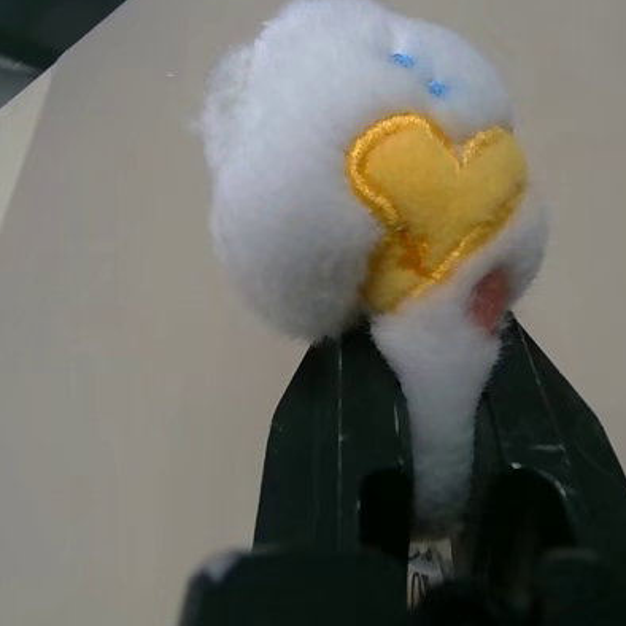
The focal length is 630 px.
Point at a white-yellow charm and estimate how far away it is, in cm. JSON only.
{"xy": [372, 166], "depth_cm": 6.6}
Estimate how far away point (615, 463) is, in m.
0.062
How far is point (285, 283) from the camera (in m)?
0.067
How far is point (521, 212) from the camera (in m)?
0.070
